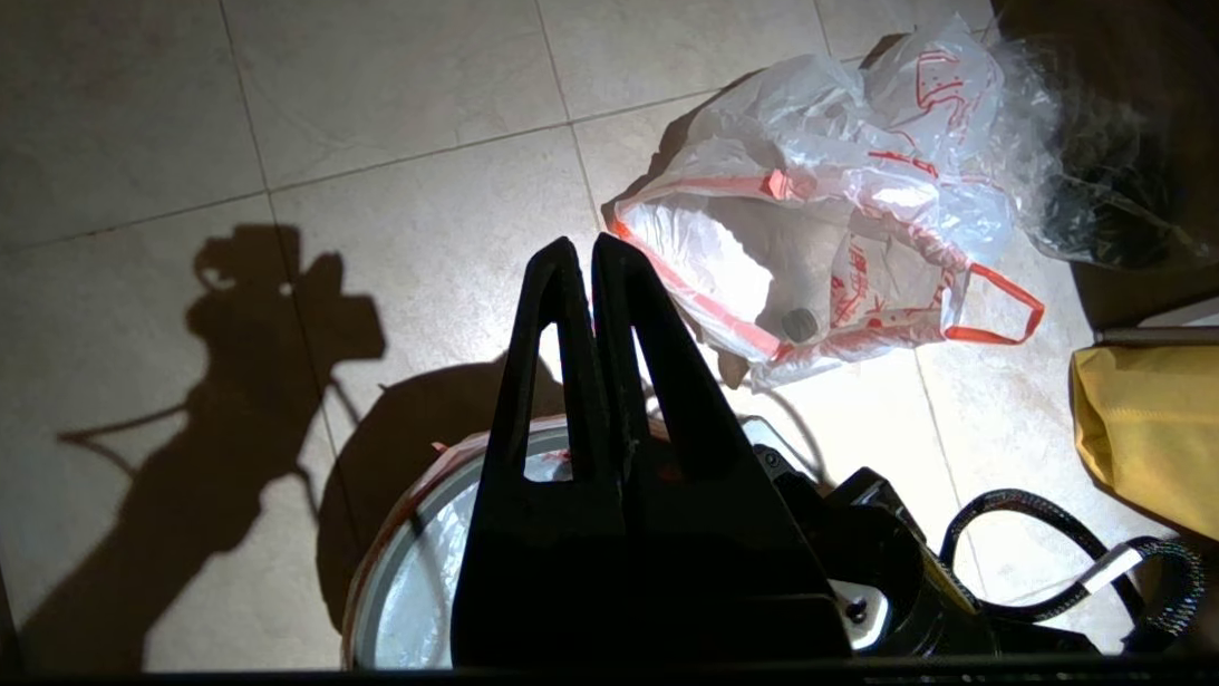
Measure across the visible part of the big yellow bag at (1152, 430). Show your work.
Actual span ~ 15.3 cm
Opposite edges: (1152, 348), (1152, 511)
Apparent span = 511 - 348 = 163 px
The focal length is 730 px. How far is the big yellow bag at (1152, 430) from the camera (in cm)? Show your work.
Distance from the camera = focal length * actual span / apparent span = 730 * 15.3 / 163 = 68.5 cm
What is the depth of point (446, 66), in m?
0.711
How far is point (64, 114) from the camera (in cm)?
68.7
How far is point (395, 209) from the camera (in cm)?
69.9
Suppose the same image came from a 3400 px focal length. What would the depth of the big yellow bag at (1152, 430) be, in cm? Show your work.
Distance from the camera = focal length * actual span / apparent span = 3400 * 15.3 / 163 = 319.1 cm
